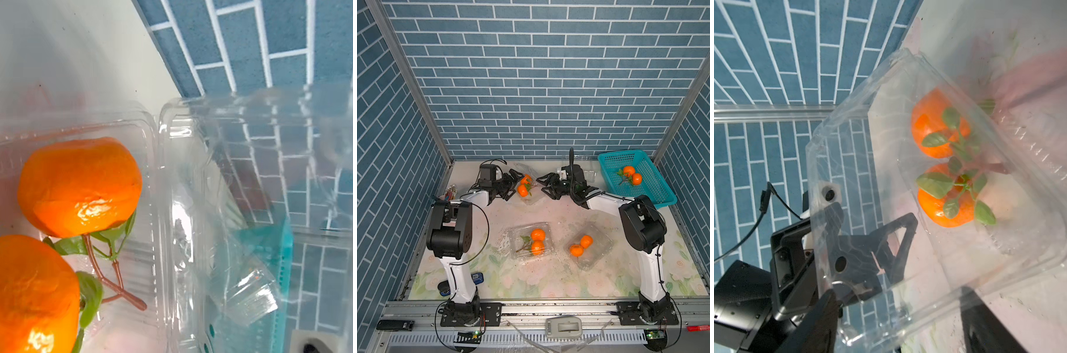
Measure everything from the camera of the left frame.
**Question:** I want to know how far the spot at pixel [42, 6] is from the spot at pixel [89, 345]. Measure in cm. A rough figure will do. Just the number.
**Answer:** 23

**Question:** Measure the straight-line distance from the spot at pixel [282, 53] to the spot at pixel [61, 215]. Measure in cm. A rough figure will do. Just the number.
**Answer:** 30

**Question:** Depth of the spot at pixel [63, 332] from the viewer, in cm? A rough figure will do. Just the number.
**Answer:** 11

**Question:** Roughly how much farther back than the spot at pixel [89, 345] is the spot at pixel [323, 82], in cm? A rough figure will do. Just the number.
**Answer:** 15

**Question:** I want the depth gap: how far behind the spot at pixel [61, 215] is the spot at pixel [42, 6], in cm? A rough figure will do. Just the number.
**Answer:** 5

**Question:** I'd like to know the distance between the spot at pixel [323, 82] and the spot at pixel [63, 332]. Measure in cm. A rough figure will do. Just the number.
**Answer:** 37

